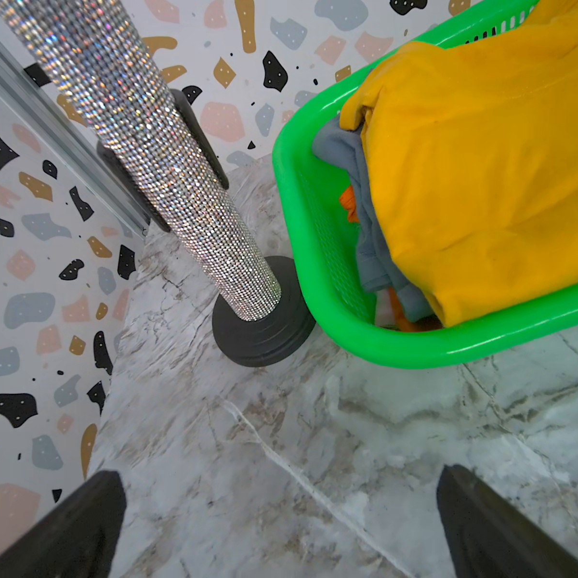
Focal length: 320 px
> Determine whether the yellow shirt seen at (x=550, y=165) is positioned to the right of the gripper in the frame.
yes
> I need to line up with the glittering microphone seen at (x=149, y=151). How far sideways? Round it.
left by 6 centimeters
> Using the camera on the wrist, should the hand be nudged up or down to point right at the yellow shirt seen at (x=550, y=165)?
up
